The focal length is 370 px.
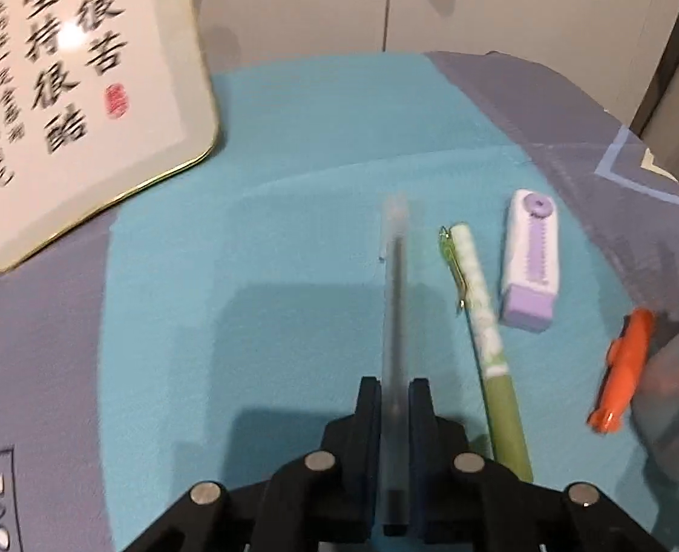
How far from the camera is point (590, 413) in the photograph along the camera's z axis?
11.3 cm

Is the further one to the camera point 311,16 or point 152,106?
point 311,16

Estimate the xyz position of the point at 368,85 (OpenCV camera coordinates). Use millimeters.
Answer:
(18, -151, 267)

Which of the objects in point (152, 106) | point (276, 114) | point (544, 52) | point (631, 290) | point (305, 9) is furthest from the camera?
point (544, 52)

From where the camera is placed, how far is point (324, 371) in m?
0.132

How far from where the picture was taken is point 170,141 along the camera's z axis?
194 millimetres

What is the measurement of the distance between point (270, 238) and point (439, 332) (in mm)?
87

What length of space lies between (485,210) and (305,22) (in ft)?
1.349

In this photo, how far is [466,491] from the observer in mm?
65

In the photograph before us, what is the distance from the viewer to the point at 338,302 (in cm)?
14.9

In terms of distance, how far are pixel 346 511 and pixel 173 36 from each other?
23.6 centimetres

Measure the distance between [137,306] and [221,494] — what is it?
11.4 centimetres

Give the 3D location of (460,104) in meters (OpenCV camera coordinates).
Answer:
(0.087, -0.132, 0.250)

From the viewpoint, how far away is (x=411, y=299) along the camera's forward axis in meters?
0.149

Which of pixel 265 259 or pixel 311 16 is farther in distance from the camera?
pixel 311 16

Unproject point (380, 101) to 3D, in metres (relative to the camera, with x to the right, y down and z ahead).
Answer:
(0.026, -0.127, 0.248)

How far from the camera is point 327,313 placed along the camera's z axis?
5.77 inches

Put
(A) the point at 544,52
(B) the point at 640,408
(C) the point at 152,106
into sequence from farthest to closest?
(A) the point at 544,52 > (C) the point at 152,106 > (B) the point at 640,408

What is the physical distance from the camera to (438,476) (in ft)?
0.231

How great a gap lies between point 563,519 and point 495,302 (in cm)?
10.3

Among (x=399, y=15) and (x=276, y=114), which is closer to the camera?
(x=276, y=114)

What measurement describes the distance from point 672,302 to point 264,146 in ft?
0.838

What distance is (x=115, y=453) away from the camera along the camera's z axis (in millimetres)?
114
